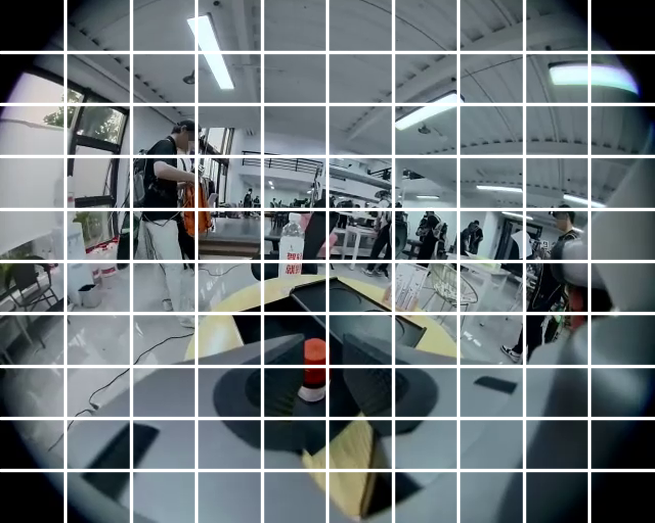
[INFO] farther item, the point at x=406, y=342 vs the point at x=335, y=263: the point at x=335, y=263
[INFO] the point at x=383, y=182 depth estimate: 3.06 m
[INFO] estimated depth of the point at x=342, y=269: 2.79 m
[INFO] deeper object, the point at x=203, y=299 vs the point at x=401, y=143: the point at x=401, y=143
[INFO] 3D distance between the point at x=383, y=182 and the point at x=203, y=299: 3.71 m
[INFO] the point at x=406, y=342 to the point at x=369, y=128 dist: 3.83 m
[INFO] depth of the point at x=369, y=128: 2.59 m
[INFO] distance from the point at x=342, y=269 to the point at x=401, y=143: 3.23 m
